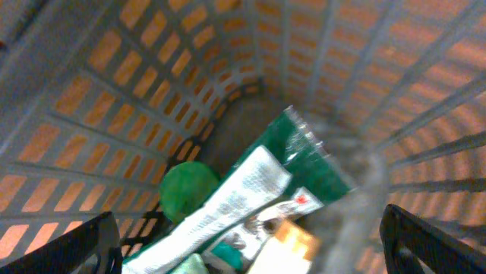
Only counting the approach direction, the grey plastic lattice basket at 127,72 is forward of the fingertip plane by 11.5 cm.
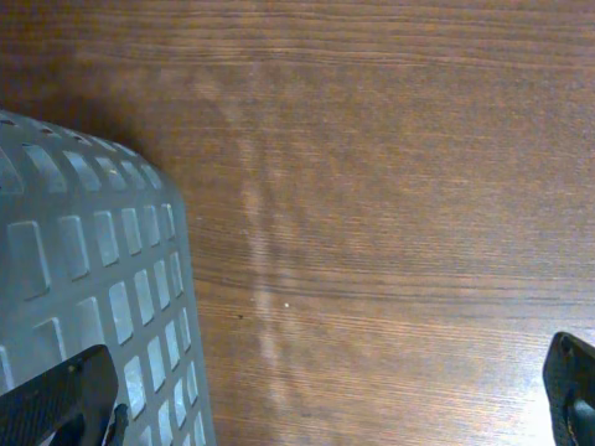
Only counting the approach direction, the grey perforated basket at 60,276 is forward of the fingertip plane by 5.3 cm.
